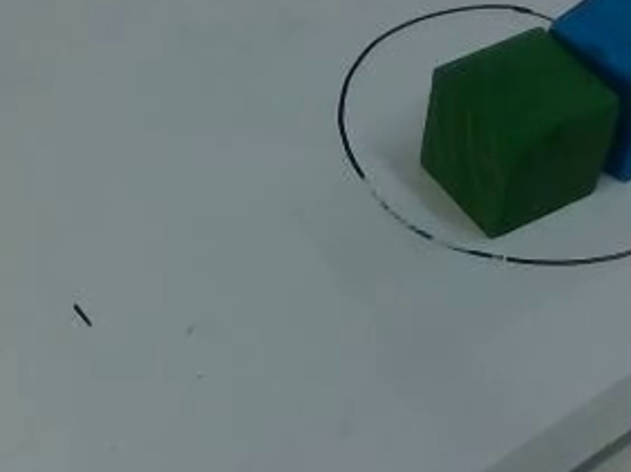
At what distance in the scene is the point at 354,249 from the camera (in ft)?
1.707

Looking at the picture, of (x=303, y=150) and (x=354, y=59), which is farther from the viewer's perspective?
(x=354, y=59)

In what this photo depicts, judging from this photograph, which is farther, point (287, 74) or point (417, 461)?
point (287, 74)

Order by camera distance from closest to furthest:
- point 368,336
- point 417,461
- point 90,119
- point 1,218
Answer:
1. point 417,461
2. point 368,336
3. point 1,218
4. point 90,119

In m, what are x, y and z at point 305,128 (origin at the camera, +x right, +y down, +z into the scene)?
(-0.004, -0.044, 0.567)

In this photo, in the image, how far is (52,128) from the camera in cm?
56.5

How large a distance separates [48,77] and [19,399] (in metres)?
0.172

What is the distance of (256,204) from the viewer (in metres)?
0.536

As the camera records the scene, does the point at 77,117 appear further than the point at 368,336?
Yes

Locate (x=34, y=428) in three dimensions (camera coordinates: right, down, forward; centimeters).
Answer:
(-9.5, 6.5, 46.0)

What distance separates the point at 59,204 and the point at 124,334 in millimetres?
72

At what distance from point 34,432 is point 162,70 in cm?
19.4

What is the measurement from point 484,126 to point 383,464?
0.421 ft

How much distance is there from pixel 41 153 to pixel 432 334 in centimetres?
17.9

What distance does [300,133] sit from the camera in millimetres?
564

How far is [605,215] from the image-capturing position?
1.756 feet

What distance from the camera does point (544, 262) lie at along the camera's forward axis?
0.518 metres

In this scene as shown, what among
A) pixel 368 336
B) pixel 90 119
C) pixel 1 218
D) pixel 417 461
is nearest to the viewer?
pixel 417 461

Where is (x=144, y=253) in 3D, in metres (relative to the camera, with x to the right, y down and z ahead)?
(-0.065, 0.007, 0.517)

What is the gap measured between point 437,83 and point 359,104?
0.071 metres

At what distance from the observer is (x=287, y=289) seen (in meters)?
0.505

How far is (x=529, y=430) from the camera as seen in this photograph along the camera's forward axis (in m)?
0.465

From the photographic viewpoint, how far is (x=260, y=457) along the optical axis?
0.453 m
